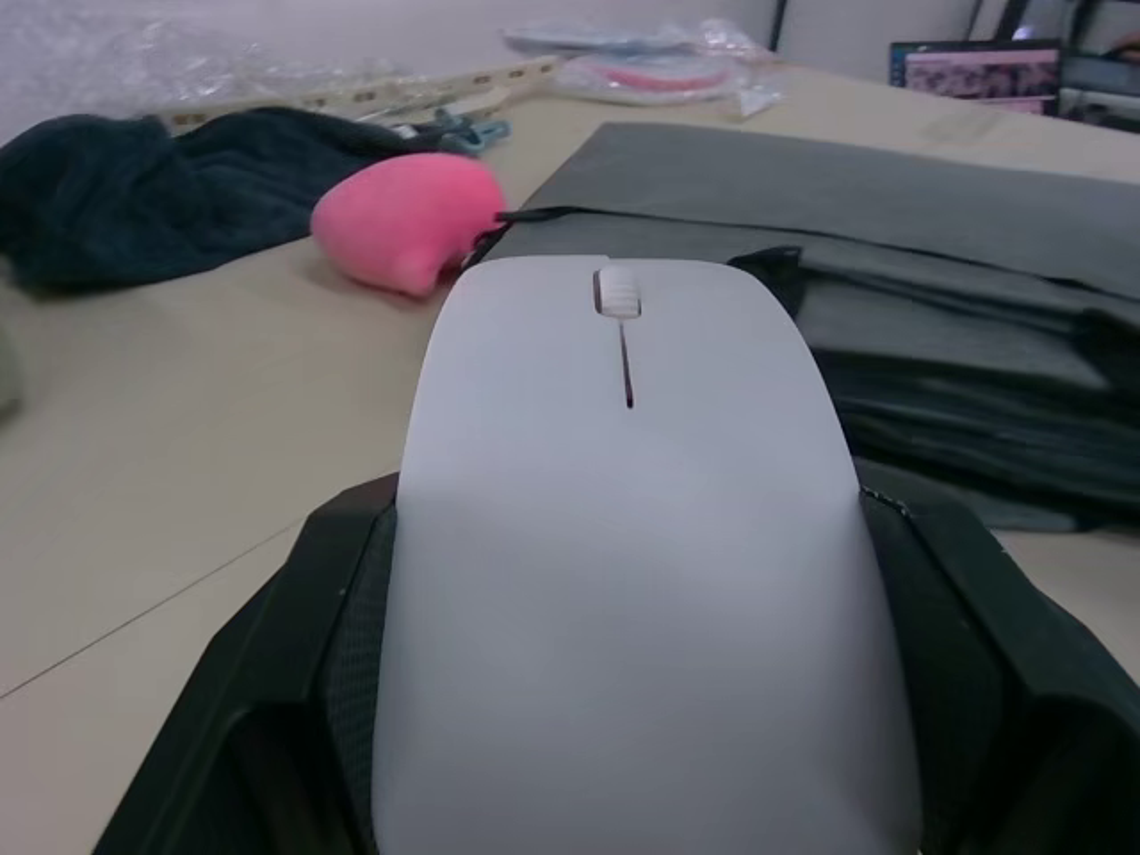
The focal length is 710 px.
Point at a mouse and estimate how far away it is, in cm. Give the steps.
Pixel: (638, 654)
Endpoints: (394, 555), (873, 555)
Apparent size = 873 - 394 = 479 px
Real size ≈ 5.3 cm
Depth = focal length * real size / apparent size = 710 * 5.3 / 479 = 7.9 cm
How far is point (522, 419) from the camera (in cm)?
8.6
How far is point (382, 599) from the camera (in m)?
0.074
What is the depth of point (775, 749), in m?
0.069
